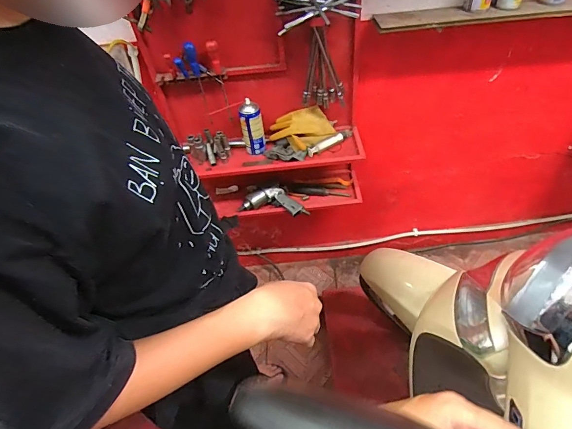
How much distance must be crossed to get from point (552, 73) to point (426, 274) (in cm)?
83.8

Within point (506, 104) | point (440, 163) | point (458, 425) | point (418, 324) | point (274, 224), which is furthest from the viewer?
point (274, 224)

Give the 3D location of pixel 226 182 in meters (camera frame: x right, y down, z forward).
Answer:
(-0.211, -0.116, 1.352)

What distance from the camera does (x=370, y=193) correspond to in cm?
152.6

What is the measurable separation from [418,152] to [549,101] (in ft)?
1.52

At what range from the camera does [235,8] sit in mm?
945

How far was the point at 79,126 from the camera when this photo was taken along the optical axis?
0.44 meters

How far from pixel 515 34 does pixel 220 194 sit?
1.07m

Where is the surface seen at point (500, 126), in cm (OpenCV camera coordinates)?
(76.6, -31.4, 128.2)

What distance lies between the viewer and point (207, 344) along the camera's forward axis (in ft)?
1.40

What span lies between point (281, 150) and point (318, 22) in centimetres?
39.7

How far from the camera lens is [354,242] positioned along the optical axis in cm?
168.1

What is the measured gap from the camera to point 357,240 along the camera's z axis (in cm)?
167.7

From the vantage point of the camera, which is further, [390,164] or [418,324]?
[390,164]

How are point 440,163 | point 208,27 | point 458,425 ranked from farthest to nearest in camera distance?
point 440,163 → point 208,27 → point 458,425

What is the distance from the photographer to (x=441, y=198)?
4.913ft

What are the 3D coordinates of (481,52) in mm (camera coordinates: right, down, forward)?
(597, -494, 1090)

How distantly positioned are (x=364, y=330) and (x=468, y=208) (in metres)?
0.64

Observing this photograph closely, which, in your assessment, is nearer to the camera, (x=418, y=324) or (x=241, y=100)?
(x=418, y=324)

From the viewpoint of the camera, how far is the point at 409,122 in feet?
4.20

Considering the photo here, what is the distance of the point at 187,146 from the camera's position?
48.02 inches

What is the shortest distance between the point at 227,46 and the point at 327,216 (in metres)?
0.86

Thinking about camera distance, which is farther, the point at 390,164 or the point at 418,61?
the point at 390,164
